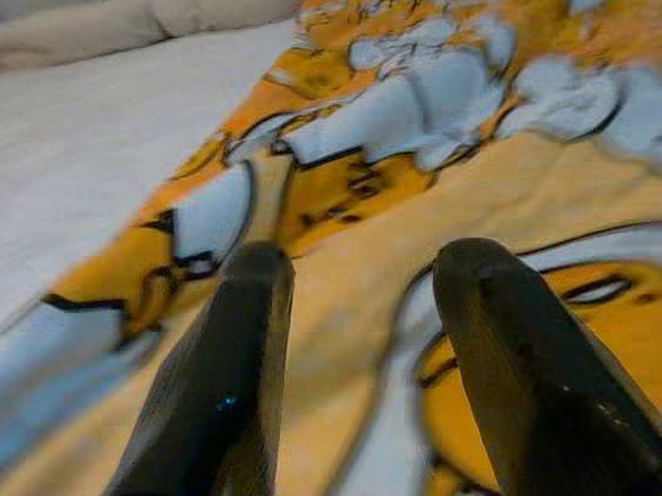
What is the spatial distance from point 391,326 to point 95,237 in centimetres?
31.3

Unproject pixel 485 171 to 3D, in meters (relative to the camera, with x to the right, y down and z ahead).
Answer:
(0.102, -0.050, 0.319)

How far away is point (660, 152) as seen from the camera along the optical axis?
32.8 centimetres

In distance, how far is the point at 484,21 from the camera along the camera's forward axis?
726mm

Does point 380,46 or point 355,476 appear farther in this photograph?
point 380,46

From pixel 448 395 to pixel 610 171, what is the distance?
19.9 centimetres

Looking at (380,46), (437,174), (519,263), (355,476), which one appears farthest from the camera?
(380,46)

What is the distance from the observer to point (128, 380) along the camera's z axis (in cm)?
25.4

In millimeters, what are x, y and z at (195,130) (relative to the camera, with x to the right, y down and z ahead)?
(-177, -151, 610)

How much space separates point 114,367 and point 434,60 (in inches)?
15.42

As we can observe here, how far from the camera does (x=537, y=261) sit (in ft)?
0.886

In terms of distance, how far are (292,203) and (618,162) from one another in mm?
227

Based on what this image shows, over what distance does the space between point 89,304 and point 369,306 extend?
0.154 m

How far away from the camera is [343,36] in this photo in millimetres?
818

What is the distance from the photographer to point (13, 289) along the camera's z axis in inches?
15.44

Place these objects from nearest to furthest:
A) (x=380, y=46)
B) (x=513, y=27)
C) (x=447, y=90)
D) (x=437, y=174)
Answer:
(x=437, y=174) → (x=447, y=90) → (x=513, y=27) → (x=380, y=46)

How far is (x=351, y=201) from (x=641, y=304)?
0.203m

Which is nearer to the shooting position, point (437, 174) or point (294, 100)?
point (437, 174)

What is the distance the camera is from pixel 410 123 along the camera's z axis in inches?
16.46

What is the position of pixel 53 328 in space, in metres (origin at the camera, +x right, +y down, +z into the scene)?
(-0.146, 0.043, 0.249)

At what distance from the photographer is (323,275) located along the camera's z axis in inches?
10.59

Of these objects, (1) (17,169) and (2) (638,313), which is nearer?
(2) (638,313)

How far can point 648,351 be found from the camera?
8.68 inches
